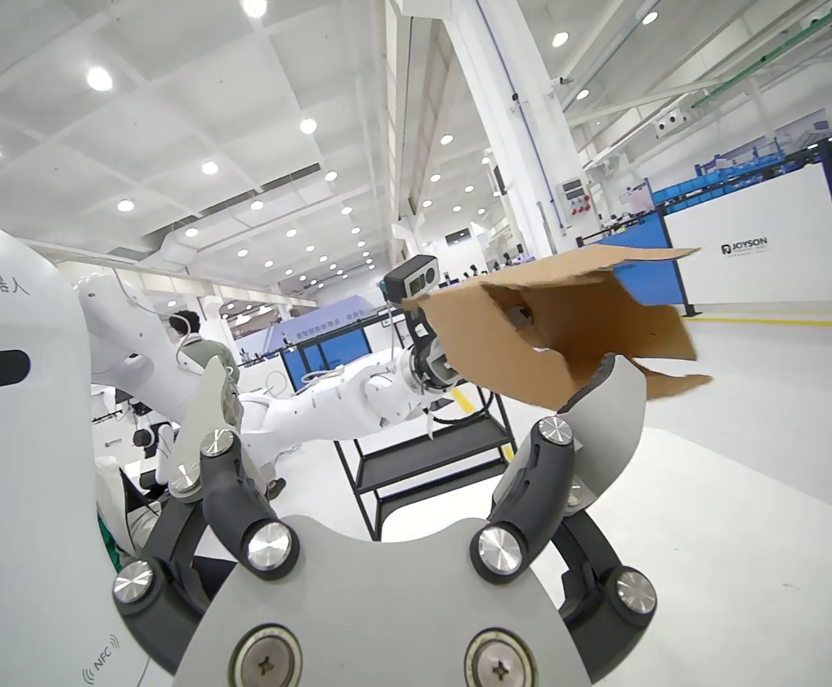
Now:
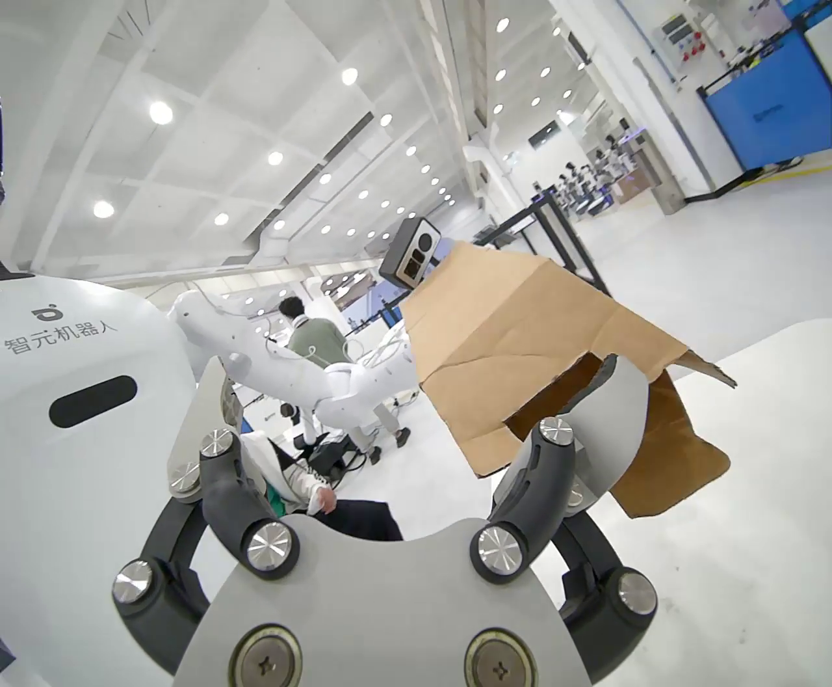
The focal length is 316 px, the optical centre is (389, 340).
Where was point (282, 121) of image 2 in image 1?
[227, 137]
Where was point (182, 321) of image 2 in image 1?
[85, 302]
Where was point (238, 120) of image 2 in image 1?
[180, 118]
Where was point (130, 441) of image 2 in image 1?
[5, 432]
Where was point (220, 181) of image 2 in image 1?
[133, 167]
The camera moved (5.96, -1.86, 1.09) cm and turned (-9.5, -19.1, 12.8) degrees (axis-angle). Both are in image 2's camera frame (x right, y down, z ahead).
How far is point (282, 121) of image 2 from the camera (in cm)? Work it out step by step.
Same point in image 1: (227, 137)
Lens distortion: small
With the camera's turn undone = (227, 137) rotated by (9.5, 19.1, -12.8) degrees = (289, 119)
Parallax in x = 289 − 282 = 7 px, too small to triangulate
Depth by eye ≈ 384.9 cm
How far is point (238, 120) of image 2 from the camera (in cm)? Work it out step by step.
Same point in image 1: (180, 118)
Lens distortion: too large to triangulate
Depth by eye ≈ 350.9 cm
